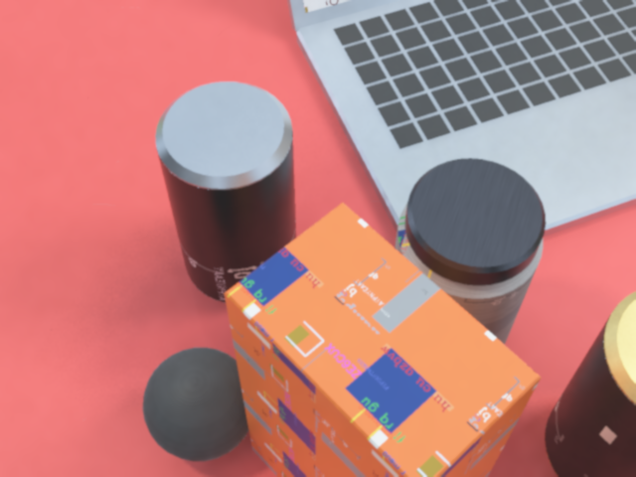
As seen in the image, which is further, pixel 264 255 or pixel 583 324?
pixel 583 324

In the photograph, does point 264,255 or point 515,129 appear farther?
point 515,129

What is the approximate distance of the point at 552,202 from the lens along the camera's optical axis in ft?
1.753

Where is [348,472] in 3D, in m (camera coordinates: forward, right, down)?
(0.337, 0.012, 0.089)

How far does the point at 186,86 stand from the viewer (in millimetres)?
598

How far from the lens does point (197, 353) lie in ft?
1.439

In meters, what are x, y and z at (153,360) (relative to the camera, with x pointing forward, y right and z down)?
(0.492, -0.091, 0.067)

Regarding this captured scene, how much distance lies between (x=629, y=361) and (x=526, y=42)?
30.5 cm

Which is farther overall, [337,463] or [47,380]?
[47,380]

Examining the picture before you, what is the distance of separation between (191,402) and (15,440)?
11.3 centimetres

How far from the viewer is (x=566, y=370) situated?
489 millimetres

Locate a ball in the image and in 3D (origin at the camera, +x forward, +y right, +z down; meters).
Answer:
[196, 404], at (0.420, -0.058, 0.079)

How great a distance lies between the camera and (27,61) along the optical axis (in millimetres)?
610

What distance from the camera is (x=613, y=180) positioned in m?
0.543

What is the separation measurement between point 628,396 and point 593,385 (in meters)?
0.027

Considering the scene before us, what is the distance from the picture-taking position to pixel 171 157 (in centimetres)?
41.4

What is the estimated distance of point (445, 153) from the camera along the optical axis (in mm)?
554

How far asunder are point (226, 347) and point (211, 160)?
0.419 ft
